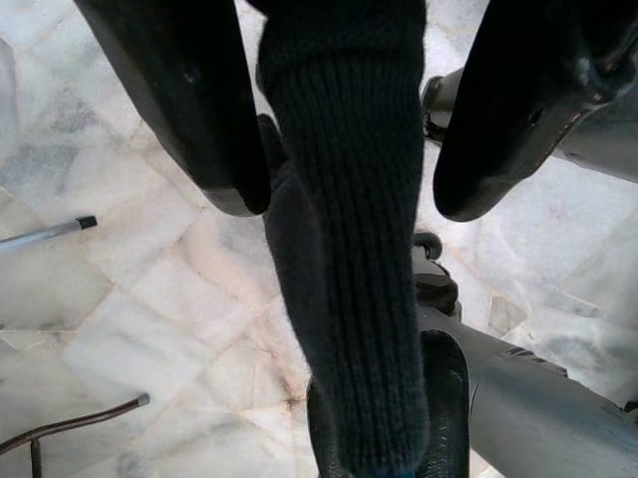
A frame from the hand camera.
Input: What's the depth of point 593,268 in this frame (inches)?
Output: 33.8 in
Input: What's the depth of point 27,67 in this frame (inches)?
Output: 29.0 in
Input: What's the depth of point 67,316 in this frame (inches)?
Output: 34.6 in
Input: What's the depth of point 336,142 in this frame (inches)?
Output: 2.4 in
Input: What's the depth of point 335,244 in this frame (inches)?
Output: 2.3 in
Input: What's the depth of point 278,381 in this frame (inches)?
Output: 37.6 in
